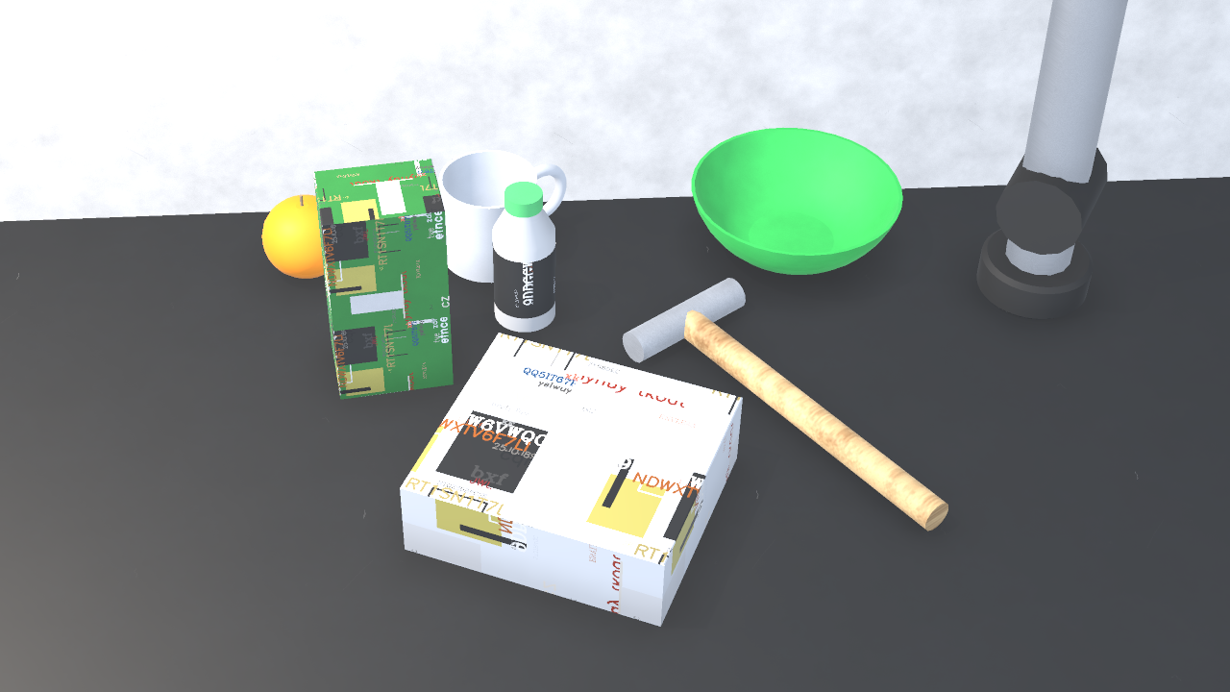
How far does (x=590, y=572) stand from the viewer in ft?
4.140

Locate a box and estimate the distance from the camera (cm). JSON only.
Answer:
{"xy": [385, 277], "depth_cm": 136.3}

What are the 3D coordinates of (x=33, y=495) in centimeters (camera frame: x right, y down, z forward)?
(-42.8, 11.0, 135.2)

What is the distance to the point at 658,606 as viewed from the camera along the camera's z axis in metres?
1.259

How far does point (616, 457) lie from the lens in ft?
4.278

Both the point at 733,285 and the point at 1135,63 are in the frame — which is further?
the point at 1135,63

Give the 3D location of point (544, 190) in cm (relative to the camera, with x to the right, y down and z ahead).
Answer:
(-7.9, -17.3, 204.8)

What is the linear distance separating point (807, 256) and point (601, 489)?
0.320 metres

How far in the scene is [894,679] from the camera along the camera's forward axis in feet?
4.082

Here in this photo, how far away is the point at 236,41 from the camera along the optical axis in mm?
1885

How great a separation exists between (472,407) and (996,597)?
1.311 feet

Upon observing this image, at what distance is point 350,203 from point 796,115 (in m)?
0.792

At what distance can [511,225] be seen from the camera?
4.720 feet

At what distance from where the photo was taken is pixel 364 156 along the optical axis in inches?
78.52

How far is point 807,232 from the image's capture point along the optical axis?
159.9 centimetres

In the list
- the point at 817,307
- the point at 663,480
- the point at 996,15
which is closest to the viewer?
the point at 663,480

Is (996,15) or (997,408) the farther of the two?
(996,15)

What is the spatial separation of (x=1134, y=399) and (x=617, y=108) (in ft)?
2.396

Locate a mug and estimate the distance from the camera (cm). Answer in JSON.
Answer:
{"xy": [484, 188], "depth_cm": 157.6}
